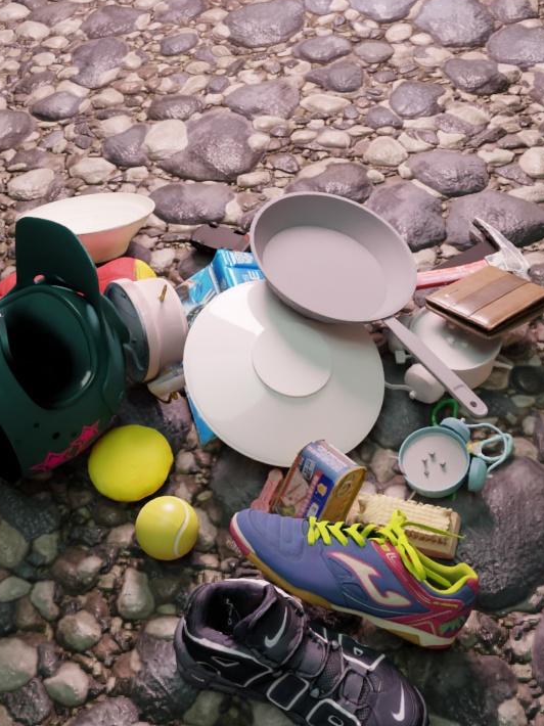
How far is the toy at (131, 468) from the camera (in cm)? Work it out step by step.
Edges: (87, 463), (173, 463)
Actual size ≈ 9.5 cm
Size in pixels = 173 - 87 = 86 px
Focal length ≈ 940 px
Distance = focal length · actual size / size in pixels = 940 · 9.5 / 86 = 103.8 cm
